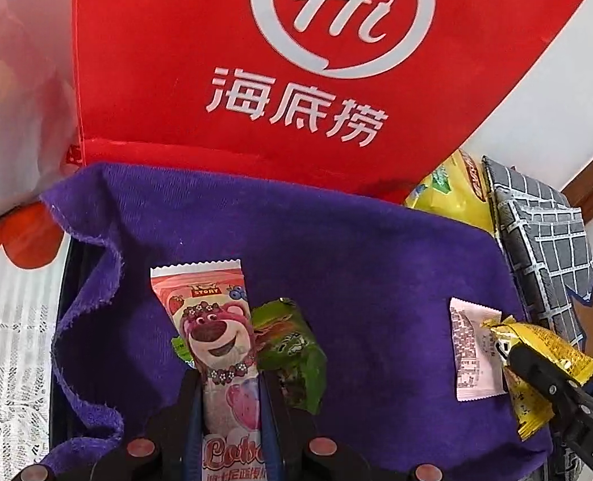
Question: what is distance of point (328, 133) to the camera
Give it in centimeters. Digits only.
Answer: 19.0

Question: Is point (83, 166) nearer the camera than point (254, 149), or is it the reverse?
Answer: point (83, 166)

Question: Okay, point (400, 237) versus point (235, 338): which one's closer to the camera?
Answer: point (235, 338)

